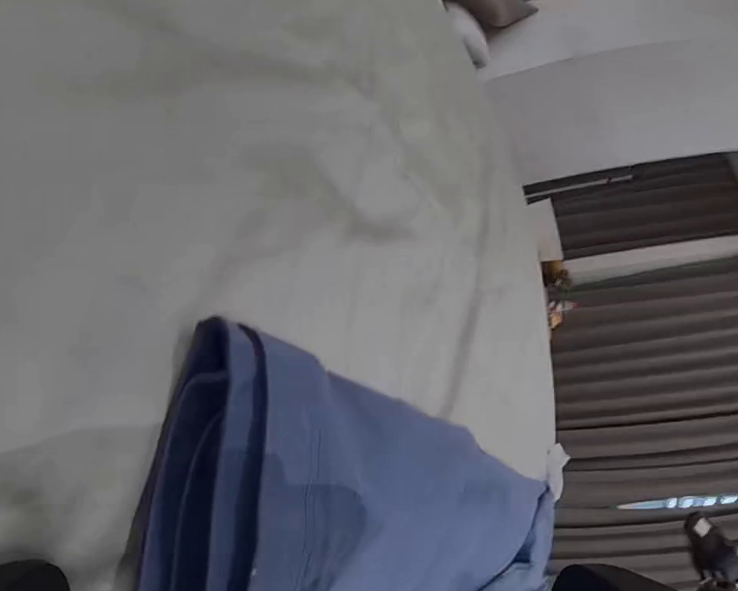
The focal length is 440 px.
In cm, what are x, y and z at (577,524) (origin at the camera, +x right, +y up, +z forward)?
(157.5, -159.0, 268.5)

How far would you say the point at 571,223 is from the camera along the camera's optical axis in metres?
3.628

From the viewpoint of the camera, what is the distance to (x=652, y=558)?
2318mm

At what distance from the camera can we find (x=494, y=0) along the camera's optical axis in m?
1.758

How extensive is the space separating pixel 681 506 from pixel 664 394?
0.834 m

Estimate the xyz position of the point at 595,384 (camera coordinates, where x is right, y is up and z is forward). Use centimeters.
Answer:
(176.2, -62.8, 306.6)

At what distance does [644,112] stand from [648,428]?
2.162m

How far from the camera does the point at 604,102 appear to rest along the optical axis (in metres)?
1.862

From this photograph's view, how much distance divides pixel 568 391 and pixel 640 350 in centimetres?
66.7

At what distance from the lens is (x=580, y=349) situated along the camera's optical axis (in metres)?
3.245

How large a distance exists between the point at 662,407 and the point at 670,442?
0.263 meters

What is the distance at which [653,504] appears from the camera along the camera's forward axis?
2496 millimetres

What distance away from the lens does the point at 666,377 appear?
2819 millimetres

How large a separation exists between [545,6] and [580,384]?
8.486ft

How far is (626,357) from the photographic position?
3.034 metres

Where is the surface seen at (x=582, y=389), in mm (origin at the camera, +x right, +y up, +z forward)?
(1660, -671, 3101)

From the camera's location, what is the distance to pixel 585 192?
3.670 m

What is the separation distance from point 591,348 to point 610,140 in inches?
68.23
